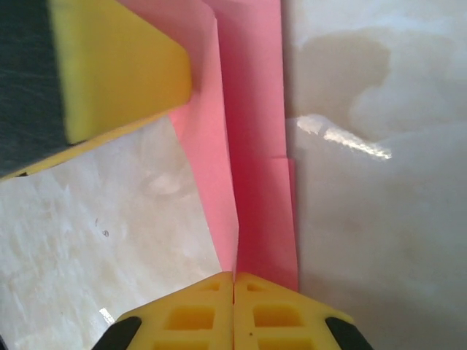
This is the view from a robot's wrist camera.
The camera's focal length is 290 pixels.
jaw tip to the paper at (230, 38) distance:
80 mm
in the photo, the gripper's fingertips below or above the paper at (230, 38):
below
